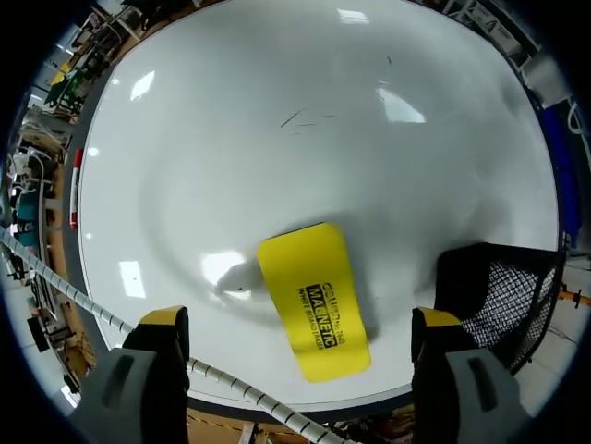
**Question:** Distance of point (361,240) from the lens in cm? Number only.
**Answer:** 13.1

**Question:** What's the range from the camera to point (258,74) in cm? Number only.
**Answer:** 13.2

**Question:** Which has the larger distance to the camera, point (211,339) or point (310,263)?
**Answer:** point (211,339)

